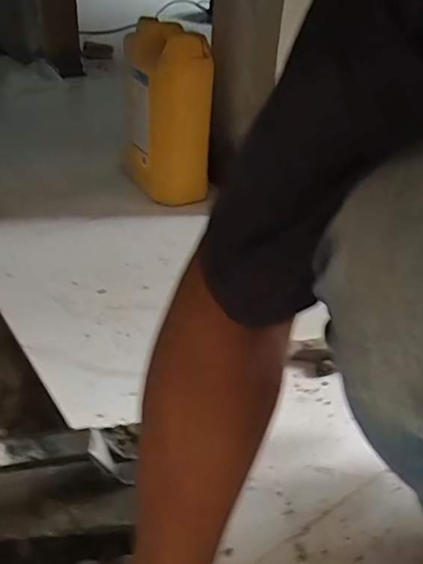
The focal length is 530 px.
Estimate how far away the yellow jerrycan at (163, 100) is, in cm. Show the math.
Edges: (168, 21), (168, 206)
Real size ≈ 32.0 cm
Size in pixels = 206 - 21 = 185 px
Distance = focal length · real size / size in pixels = 530 · 32.0 / 185 = 91.7 cm
